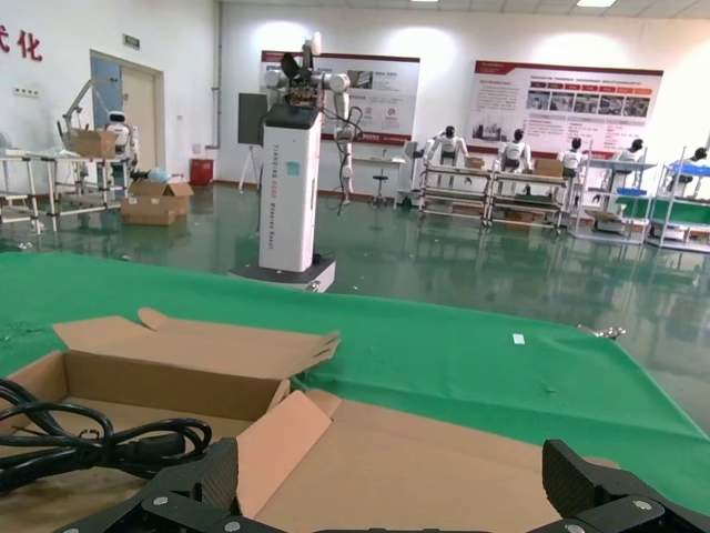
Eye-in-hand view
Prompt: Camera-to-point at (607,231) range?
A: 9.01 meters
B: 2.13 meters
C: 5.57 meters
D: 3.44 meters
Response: C

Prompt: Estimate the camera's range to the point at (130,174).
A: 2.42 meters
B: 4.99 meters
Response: B

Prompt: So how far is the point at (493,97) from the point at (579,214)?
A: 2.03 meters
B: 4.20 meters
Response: A

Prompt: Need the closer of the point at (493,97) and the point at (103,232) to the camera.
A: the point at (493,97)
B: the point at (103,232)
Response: B

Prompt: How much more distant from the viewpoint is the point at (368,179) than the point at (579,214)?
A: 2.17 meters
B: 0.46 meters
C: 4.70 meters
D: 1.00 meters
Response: D

